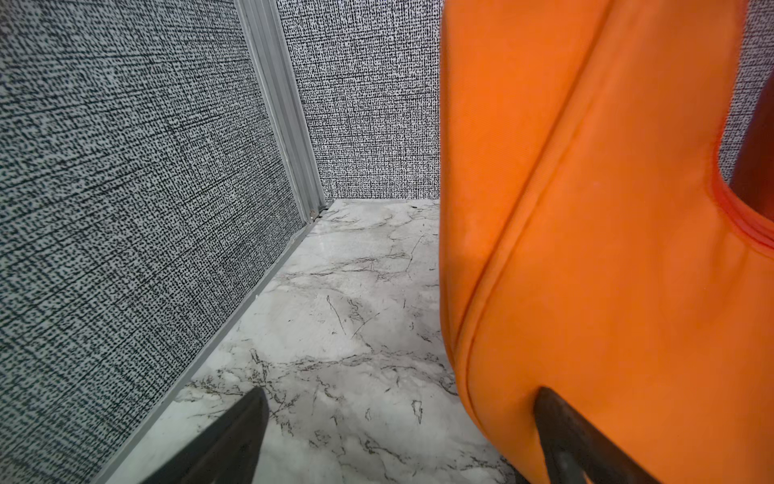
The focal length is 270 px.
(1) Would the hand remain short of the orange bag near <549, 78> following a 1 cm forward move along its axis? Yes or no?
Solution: Yes.
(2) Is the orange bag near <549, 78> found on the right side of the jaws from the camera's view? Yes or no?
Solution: Yes.
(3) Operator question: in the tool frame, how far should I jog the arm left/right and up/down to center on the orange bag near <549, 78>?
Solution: Right: 4.1 cm, up: 9.3 cm.
